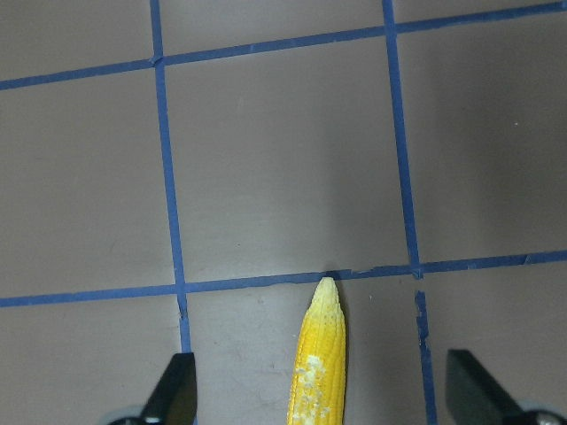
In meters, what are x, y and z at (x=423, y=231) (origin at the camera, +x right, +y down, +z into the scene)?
(0.134, 0.019, 0.401)

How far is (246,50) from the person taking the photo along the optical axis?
0.419 m

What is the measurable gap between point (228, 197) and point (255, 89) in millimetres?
113

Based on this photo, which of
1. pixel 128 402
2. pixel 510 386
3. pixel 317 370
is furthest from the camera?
pixel 128 402

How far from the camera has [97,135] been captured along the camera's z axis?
1.425ft

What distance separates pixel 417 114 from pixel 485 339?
228 millimetres

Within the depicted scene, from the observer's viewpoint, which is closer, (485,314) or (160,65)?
(485,314)

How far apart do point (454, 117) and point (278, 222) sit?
0.201m

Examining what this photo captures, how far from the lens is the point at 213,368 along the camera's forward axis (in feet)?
1.383

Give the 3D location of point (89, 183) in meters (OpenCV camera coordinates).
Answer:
(-0.211, -0.030, 0.435)

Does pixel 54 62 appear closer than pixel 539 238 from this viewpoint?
No

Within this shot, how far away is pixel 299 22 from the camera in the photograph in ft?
1.357

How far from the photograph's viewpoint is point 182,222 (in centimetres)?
42.5

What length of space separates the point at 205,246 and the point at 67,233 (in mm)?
151

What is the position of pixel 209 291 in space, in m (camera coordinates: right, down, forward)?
(-0.080, 0.082, 0.422)

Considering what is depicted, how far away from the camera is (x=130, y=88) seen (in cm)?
43.1

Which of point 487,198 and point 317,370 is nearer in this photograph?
point 317,370

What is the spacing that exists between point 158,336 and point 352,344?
0.657 feet

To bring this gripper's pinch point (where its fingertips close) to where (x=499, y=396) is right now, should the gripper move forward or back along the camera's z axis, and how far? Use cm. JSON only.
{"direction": "back", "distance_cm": 4.8}

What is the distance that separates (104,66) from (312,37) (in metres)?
0.221

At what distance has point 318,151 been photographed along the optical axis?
1.350 feet

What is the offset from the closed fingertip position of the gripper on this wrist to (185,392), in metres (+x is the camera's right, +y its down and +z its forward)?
(-0.044, -0.001, -0.030)

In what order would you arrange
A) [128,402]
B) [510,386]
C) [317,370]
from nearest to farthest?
[317,370] < [510,386] < [128,402]

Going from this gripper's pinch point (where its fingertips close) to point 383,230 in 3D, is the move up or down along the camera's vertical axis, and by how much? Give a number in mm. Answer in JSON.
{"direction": "up", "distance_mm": 40}

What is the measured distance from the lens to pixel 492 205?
1.295ft

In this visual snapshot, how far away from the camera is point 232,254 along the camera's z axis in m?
0.420

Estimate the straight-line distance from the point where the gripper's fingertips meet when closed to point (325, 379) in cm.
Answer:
22.7
